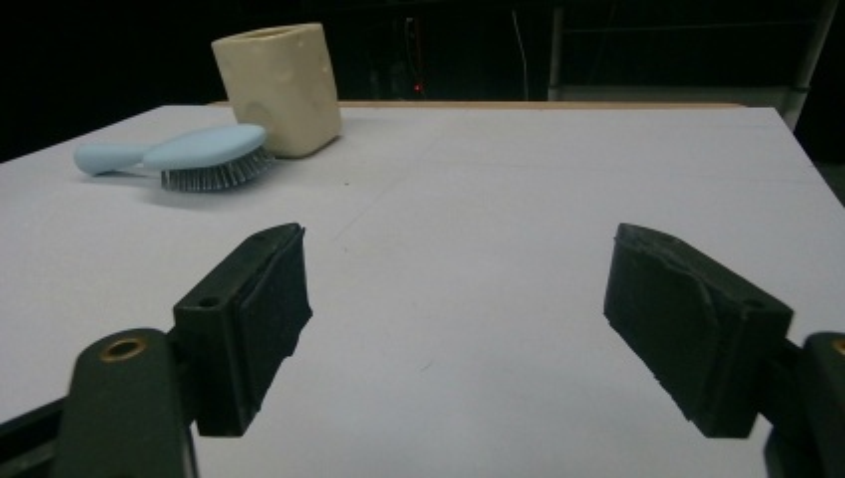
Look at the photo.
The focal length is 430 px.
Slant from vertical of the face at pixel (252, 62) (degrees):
2
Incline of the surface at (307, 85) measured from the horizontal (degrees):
90
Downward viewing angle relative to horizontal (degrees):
32
